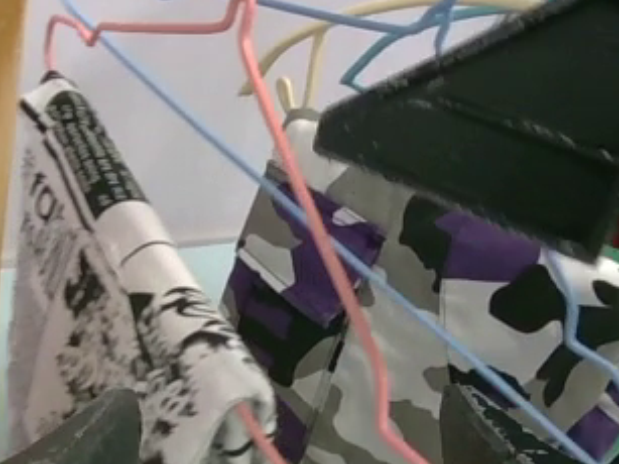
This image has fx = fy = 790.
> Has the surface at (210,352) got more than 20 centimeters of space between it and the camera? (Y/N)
Y
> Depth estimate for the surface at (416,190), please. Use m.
The depth is 0.202 meters.
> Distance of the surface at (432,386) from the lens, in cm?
I'd estimate 42.9 centimeters.
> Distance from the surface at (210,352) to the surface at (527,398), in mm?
roughly 179 millimeters
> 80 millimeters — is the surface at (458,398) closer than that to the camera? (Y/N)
N
